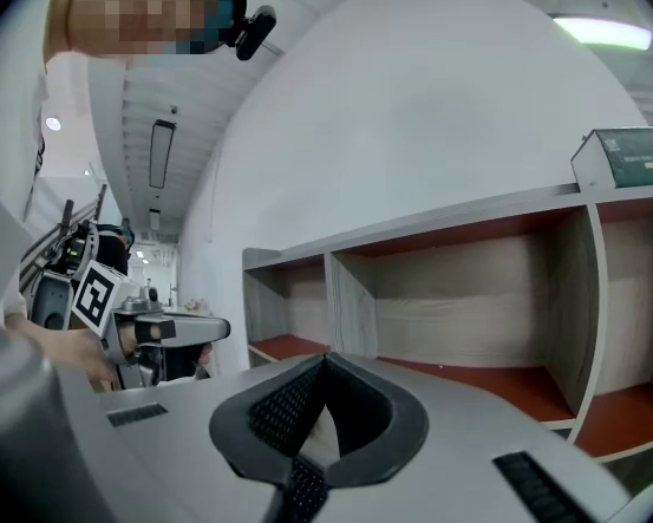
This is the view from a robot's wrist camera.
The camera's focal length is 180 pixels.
<question>Please report the distance between the lens and the spot at pixel [334, 187]. Report lengths in inches.</question>
<answer>It's about 17.7in away.</answer>
<question>In terms of distance from the camera, does the spot at pixel [335, 233] exceed the spot at pixel [469, 148]? (yes/no)</question>
<answer>Yes.</answer>
<question>how far is the spot at pixel [469, 148] from the spot at pixel [442, 176] in real life
Report lengths in inches.</question>
<answer>Close to 3.1in.</answer>
<question>How far does the spot at pixel [471, 169] lie from the point of view of this shot? Report lengths in inches.</question>
<answer>Looks like 9.4in.</answer>
<question>Determine whether the spot at pixel [327, 229] is located at a distance greater than 40in from the camera. (yes/no)</question>
<answer>No.</answer>
<question>How far away from the viewer does the spot at pixel [442, 176] sit? Report lengths in inches.</question>
<answer>Roughly 10.9in from the viewpoint.</answer>
